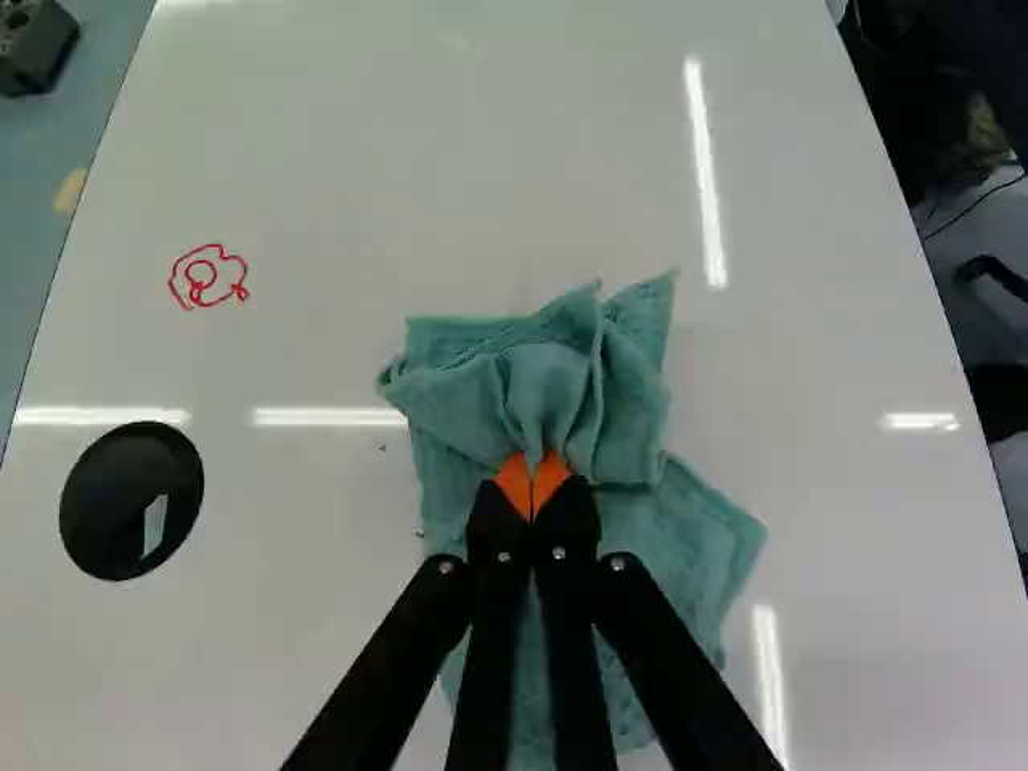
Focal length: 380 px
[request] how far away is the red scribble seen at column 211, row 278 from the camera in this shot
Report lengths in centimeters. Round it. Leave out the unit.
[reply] 25
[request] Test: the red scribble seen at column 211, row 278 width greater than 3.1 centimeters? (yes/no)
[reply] Yes
